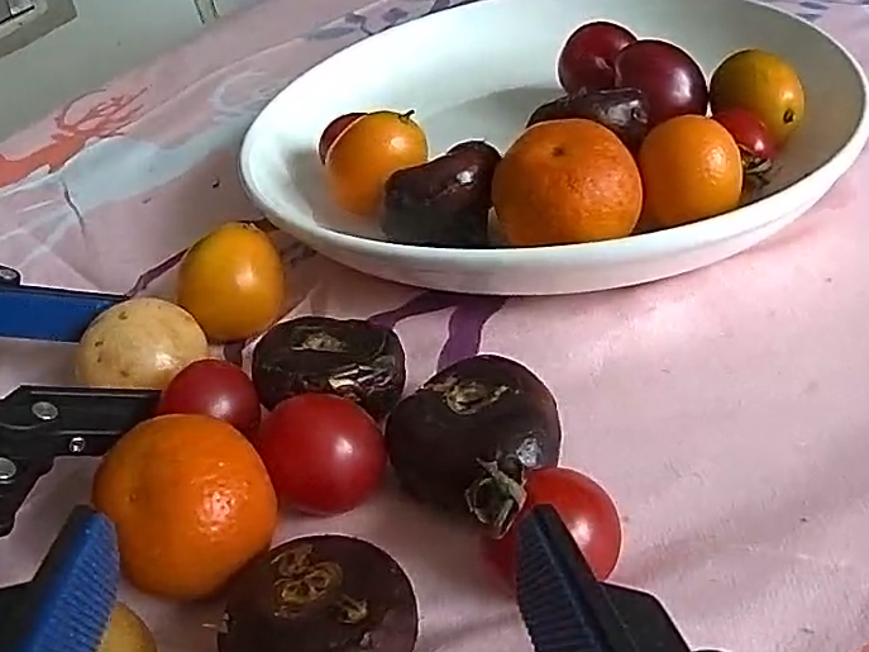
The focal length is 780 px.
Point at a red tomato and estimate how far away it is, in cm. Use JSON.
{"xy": [316, 443], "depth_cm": 18.5}
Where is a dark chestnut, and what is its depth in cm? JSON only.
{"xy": [437, 204], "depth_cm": 24.1}
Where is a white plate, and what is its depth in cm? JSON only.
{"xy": [472, 72], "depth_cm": 38.0}
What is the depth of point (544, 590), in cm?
10.2
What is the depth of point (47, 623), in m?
0.088
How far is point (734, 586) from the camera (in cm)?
14.2
